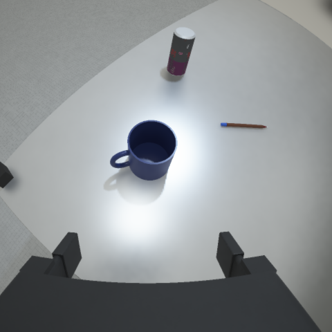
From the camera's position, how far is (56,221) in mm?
362

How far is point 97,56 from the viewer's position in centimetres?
167.6

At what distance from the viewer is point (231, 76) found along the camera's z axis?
1.902ft

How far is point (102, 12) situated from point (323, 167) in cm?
271.5

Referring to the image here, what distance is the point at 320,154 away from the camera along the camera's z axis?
52.5cm

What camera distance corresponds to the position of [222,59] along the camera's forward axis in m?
0.608

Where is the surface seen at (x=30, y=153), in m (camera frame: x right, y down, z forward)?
(-0.302, -0.029, 0.404)

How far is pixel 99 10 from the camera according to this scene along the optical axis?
6.648 ft

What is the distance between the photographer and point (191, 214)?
40.7 centimetres

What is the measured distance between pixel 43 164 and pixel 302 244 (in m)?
0.626

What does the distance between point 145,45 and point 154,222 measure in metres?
0.521

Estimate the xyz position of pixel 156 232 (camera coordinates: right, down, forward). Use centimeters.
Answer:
(-1.8, 12.6, 38.4)

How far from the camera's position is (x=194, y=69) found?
1.854ft

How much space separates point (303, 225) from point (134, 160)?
432 mm

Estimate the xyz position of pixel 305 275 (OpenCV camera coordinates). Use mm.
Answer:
(338, 261, 383)

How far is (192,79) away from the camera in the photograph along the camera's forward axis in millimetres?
547
